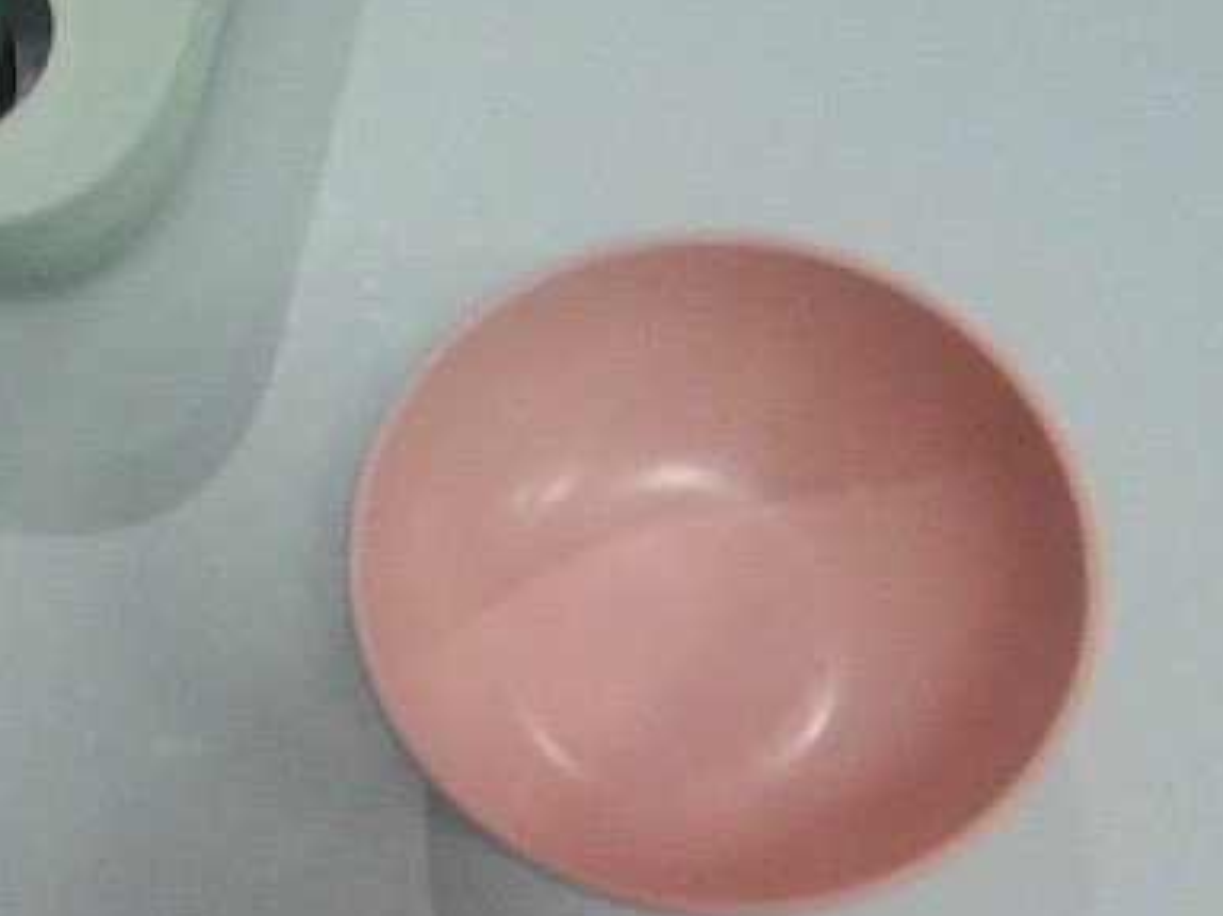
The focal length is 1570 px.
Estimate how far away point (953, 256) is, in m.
0.370
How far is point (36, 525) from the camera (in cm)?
35.4
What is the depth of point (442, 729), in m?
0.297
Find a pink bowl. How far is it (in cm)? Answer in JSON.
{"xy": [720, 563], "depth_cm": 33.8}
